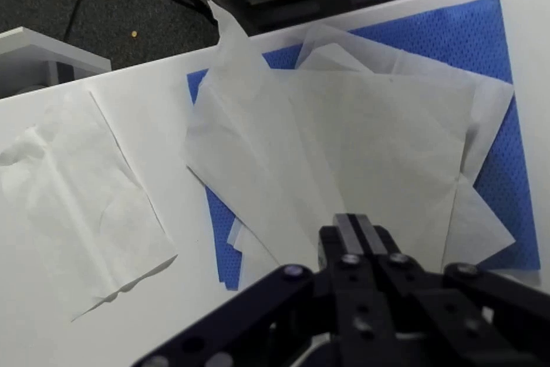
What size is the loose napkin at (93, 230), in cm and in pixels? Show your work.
Physical size ≈ 20.1 cm
Edges: (36, 124), (126, 291)
Size in pixels = √((126 − 36)² + (291 − 124)²) = 190 px
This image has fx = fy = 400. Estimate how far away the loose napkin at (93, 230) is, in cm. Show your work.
Depth = focal length × physical size / size in pixels = 400 × 20.1 / 190 = 42.3 cm
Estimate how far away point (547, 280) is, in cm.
28.1
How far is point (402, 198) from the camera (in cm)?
30.2
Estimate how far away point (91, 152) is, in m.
0.402
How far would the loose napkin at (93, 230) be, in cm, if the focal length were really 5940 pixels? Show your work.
Depth = focal length × physical size / size in pixels = 5940 × 20.1 / 190 = 628.4 cm
